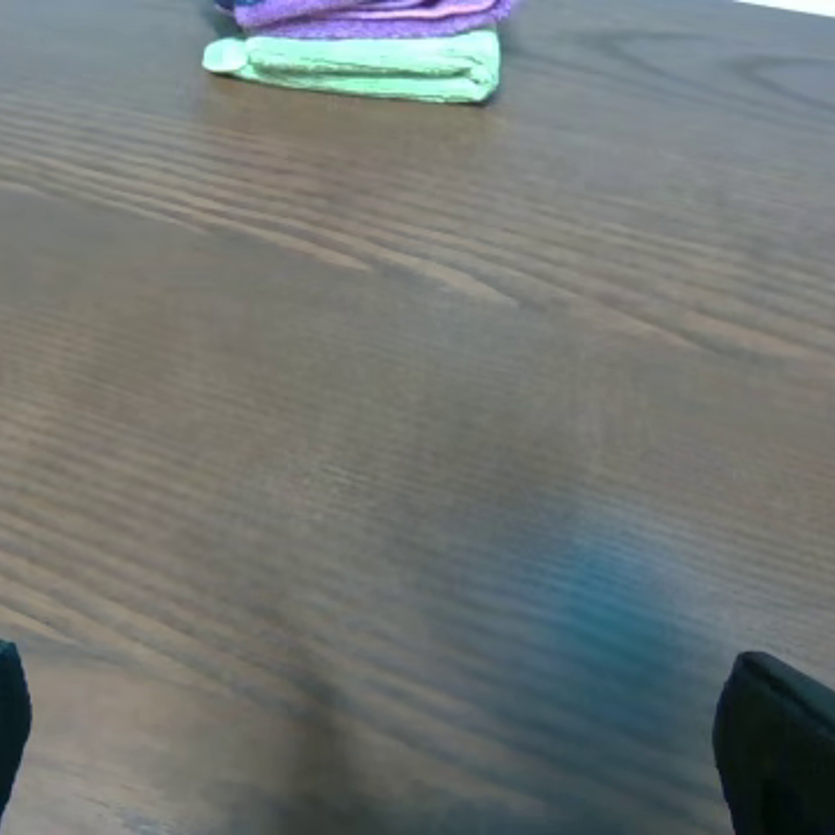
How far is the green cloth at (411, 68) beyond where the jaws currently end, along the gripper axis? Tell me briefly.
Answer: About 14.2 in, forward only.
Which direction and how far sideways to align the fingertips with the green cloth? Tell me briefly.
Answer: For the green cloth: 0.9 in right.
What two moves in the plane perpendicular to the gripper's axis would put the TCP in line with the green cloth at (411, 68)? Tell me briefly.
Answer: You'd move 0.9 in right and 2.5 in up.
